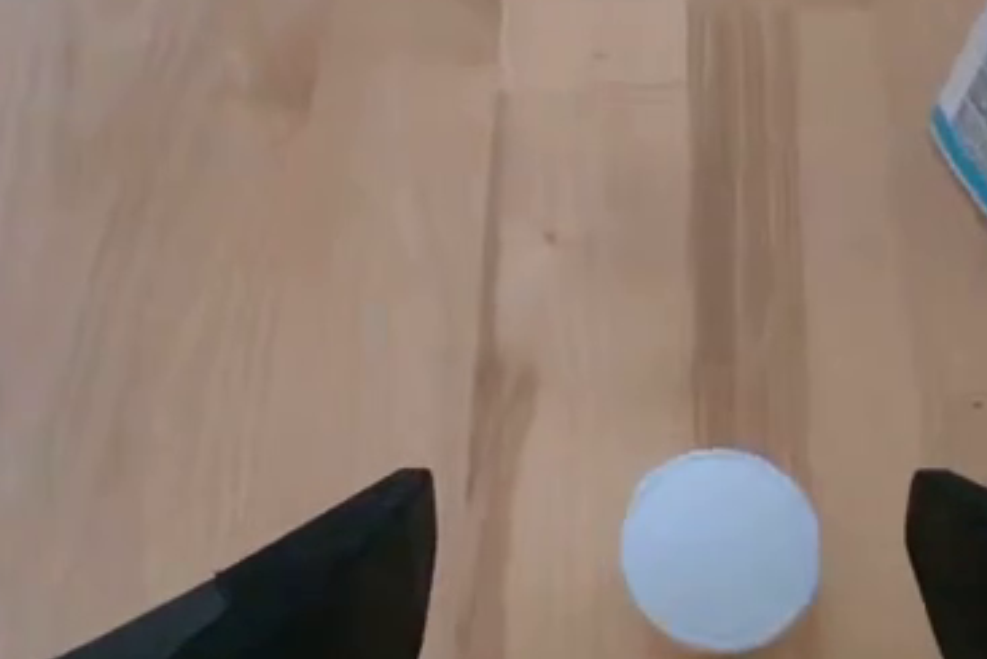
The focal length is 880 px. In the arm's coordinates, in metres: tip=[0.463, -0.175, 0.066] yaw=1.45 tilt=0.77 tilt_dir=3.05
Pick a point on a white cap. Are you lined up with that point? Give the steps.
White cap: at (722, 550)
Where the gripper would land if it went straight down: (667, 528)
Offset right in the image ≈ 0.007 m
Offset up in the image ≈ -0.003 m
Image right, in the arm's axes = (cos(yaw), sin(yaw)) = (cos(1.45), sin(1.45)) = (0.121, 0.993)
Image up, in the arm's axes = (-sin(yaw), cos(yaw)) = (-0.993, 0.121)
Move = offset right × image right + offset up × image up = 0.007 × (0.121, 0.993) + (-0.003) × (-0.993, 0.121) = (0.004, 0.007) m
Target = tip + move = (0.463, -0.175) + (0.004, 0.007) = (0.467, -0.168) m
Length of the move = √(0.004² + 0.007²) = 0.008 m
Lined up (within 0.02 m)? 0.008 < 0.02, so yes
